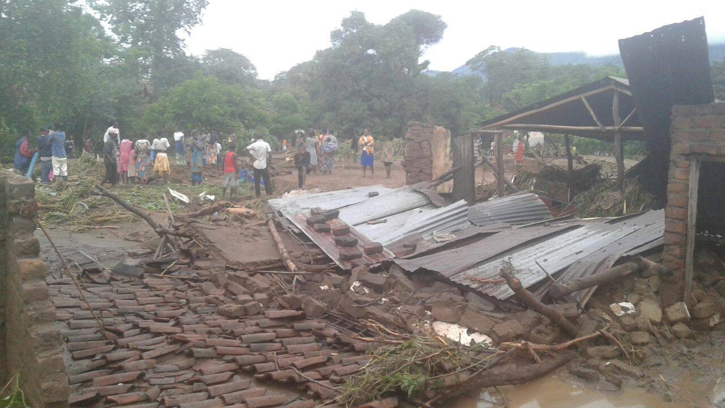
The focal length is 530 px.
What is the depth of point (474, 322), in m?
5.652
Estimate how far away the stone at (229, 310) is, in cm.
586.3
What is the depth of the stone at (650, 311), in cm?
594.5
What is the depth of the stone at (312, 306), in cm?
584.4
